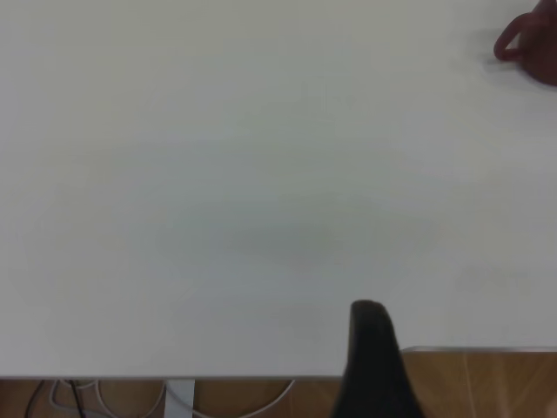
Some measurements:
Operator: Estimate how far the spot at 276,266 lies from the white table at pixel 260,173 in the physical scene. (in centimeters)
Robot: It comes to 9.9cm.
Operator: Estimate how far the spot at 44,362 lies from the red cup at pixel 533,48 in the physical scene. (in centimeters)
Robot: It comes to 55.4cm.
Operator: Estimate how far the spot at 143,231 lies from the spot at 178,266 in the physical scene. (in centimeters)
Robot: It comes to 5.1cm.
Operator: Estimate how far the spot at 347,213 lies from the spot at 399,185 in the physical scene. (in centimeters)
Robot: It comes to 6.1cm.
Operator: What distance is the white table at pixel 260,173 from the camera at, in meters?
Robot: The camera is 0.528m from the white table at pixel 260,173.
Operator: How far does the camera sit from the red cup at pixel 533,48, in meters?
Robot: The red cup at pixel 533,48 sits about 0.556m away.
